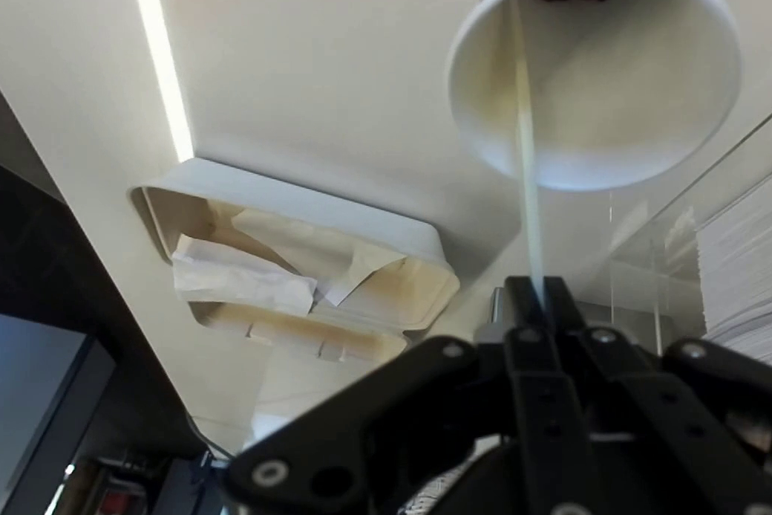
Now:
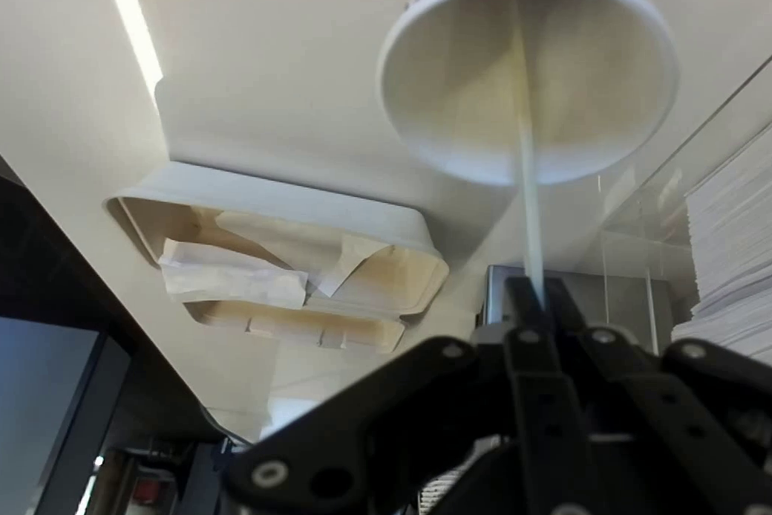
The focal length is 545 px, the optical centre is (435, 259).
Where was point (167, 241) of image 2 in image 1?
[182, 237]
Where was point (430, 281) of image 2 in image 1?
[439, 296]
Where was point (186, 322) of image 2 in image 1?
[188, 322]
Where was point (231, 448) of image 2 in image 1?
[211, 462]
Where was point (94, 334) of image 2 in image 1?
[82, 336]
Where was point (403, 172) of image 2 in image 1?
[422, 186]
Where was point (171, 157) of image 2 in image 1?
[196, 153]
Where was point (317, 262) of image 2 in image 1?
[326, 271]
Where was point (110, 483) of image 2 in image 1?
[78, 493]
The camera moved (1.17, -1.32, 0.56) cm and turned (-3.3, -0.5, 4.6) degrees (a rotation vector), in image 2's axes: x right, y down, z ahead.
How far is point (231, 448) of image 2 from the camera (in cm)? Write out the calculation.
Same point in image 1: (211, 462)
Lens distortion: small
Corrected for the turn = (211, 462) rotated by (3.3, 0.5, -4.6) degrees = (236, 443)
Parallax in x = 236 - 231 = 5 px, too small to triangulate
Estimated depth: about 160.5 cm
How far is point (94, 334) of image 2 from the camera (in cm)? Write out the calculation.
Same point in image 1: (82, 336)
Lens distortion: small
Corrected for the turn = (82, 336) rotated by (3.3, 0.5, -4.6) degrees = (97, 331)
Parallax in x = 97 - 94 = 3 px, too small to triangulate
Estimated depth: about 304.7 cm
